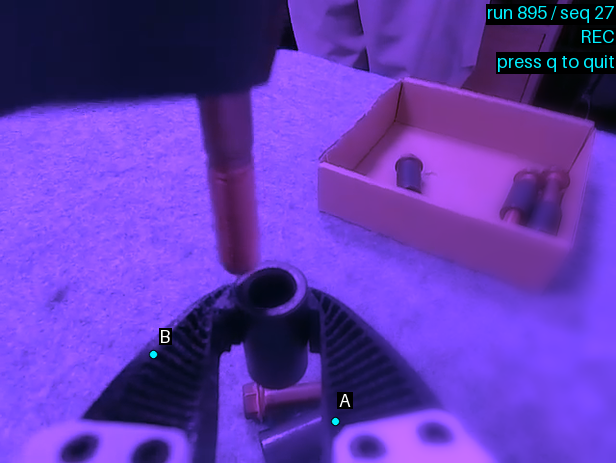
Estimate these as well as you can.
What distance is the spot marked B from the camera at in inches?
3.7 inches
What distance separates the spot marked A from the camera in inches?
3.3 inches
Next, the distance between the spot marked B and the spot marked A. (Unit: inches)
1.6 inches
